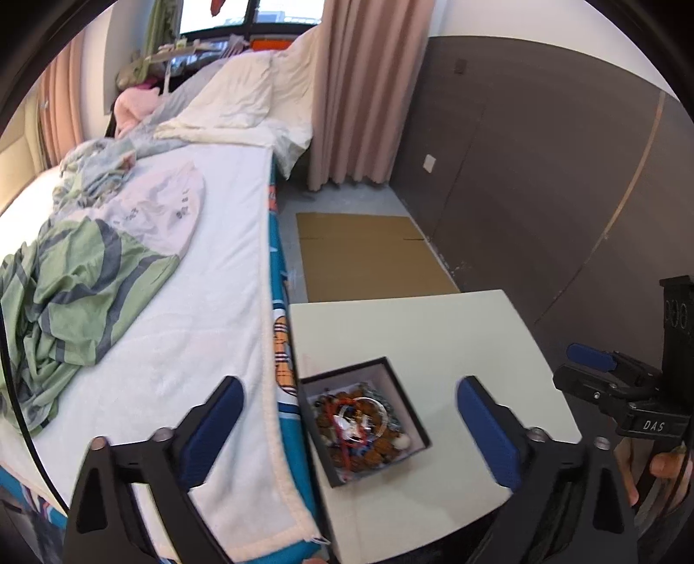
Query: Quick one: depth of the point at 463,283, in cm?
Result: 115.0
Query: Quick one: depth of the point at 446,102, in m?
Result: 1.033
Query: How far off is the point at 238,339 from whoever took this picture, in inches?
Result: 13.1
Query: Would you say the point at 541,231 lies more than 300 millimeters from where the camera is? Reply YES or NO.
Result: YES
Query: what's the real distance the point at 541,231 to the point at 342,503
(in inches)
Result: 36.6
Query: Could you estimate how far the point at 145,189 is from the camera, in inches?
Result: 20.9
